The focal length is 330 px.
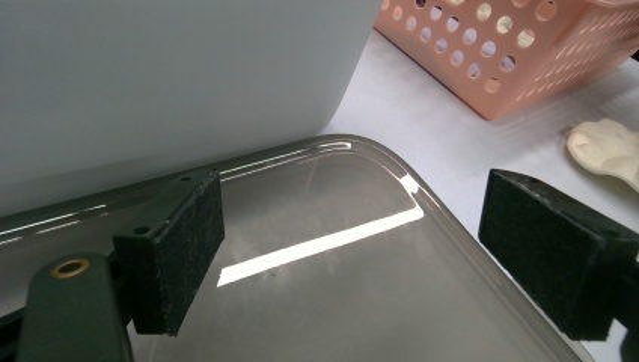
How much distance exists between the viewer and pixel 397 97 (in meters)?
0.214

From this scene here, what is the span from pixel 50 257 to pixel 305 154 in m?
0.102

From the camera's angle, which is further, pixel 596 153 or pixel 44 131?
pixel 596 153

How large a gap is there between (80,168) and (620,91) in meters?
0.425

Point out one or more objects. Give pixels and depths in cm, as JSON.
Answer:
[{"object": "metal tray", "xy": [339, 300], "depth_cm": 11.8}]

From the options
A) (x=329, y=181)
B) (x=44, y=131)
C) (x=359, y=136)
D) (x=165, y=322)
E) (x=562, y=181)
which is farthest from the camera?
(x=562, y=181)

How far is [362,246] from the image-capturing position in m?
0.134

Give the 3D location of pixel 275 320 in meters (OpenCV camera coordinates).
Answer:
(-0.015, 0.047, 0.109)

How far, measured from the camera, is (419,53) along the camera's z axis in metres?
0.241

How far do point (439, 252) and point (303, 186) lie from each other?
0.065 m

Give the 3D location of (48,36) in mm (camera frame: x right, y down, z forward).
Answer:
(-59, -31, 70)

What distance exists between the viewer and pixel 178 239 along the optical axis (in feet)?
0.216

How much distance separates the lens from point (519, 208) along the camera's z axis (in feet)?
0.269

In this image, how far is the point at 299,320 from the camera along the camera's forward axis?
0.111 meters

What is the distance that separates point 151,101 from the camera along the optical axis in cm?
9.7

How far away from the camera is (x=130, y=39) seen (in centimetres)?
7.9

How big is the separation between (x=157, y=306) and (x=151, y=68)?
2.46 inches

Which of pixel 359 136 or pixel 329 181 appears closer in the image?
pixel 329 181
